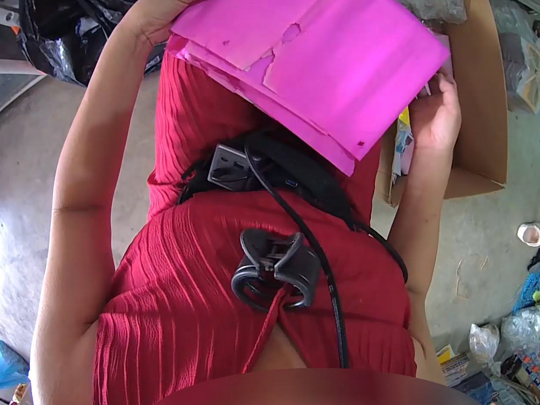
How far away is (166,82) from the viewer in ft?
1.024

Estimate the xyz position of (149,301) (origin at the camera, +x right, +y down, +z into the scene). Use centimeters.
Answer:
(-8.2, 6.4, 15.7)

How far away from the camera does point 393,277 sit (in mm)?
207

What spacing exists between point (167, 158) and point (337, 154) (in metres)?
0.221

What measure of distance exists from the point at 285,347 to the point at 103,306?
145 millimetres

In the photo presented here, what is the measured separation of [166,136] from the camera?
13.12 inches

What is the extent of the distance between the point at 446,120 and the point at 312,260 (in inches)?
11.01

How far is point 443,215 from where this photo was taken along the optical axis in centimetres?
84.8

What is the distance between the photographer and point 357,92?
287 millimetres

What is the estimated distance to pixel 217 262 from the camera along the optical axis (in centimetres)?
17.1

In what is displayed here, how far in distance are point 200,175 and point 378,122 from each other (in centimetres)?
22.3

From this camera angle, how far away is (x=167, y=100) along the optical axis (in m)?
0.318

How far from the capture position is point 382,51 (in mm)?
263

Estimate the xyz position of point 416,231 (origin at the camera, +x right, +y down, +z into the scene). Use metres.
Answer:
(0.201, 0.036, 0.328)

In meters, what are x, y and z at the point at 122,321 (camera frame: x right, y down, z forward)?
(-0.095, 0.073, 0.139)

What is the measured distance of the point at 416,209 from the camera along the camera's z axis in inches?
13.04

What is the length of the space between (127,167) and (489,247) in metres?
1.498

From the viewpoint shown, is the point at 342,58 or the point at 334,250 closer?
the point at 334,250

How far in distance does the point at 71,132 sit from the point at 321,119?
0.931 ft
